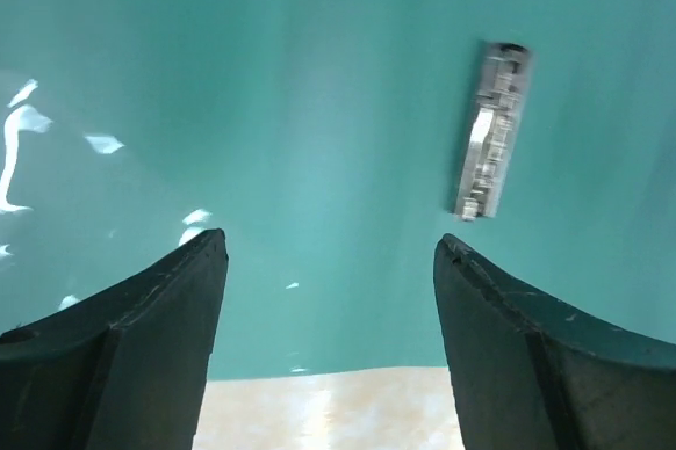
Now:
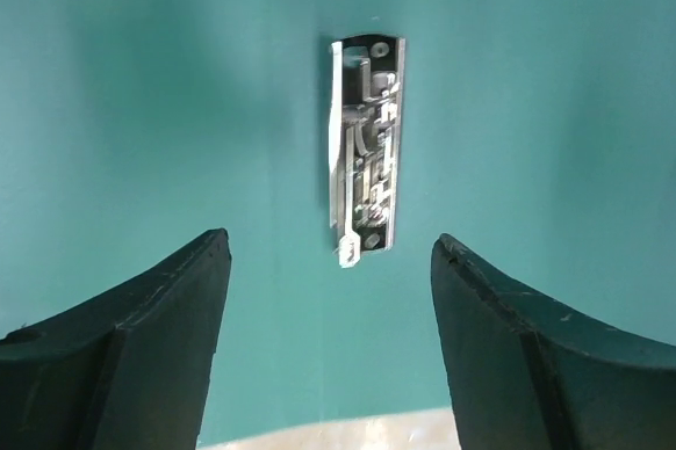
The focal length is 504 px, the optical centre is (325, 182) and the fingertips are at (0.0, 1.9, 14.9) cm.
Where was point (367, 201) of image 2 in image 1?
[478, 175]
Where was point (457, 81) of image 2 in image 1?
[561, 88]
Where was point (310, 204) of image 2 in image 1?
[438, 172]
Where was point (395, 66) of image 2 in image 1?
[521, 70]
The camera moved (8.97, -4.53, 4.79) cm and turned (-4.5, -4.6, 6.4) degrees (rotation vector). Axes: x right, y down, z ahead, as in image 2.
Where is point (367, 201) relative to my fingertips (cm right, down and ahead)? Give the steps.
Same point in image 1: (478, 175)
Lens distortion: small
Corrected for the turn = (478, 175) rotated by (4.5, 4.6, -6.4) degrees = (520, 115)
Disparity in x = 520 - 367 = 153 px
Pixels from centre = 520 - 325 = 195 px
Depth = (focal length * move right - pixels from centre * move ahead) / disparity = (504 * 8.97 - 195 * 4.79) / 153 = (4520.88 - 934.05) / 153 = 3586.83 / 153 = 23.4 cm
Right of the camera = (x - centre x) * depth / focal length = (367 - 325) * 23.4 / 504 = 1.9 cm
Down from the camera = (y - centre y) * depth / focal length = (201 - 182) * 23.4 / 504 = 0.9 cm
Offset = (right, down, depth) - fingertips = (1.9, 0.9, 23.4) - (0.0, 1.9, 14.9) = (1.9, -1.0, 8.5) cm
Between the fingers? no
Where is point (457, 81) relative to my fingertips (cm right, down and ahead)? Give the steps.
Same point in image 1: (561, 88)
Lens distortion: small
Corrected for the turn = (561, 88) rotated by (4.5, 4.6, -6.4) degrees = (603, 12)
Disparity in x = 603 - 457 = 146 px
Pixels from centre = 603 - 325 = 278 px
Depth = (focal length * move right - pixels from centre * move ahead) / disparity = (504 * 8.97 - 278 * 4.79) / 146 = (4520.88 - 1331.62) / 146 = 3189.26 / 146 = 21.8 cm
Right of the camera = (x - centre x) * depth / focal length = (457 - 325) * 21.8 / 504 = 5.7 cm
Down from the camera = (y - centre y) * depth / focal length = (81 - 182) * 21.8 / 504 = -4.4 cm
Offset = (right, down, depth) - fingertips = (5.7, -4.4, 21.8) - (0.0, 1.9, 14.9) = (5.7, -6.3, 6.9) cm
Between the fingers? no
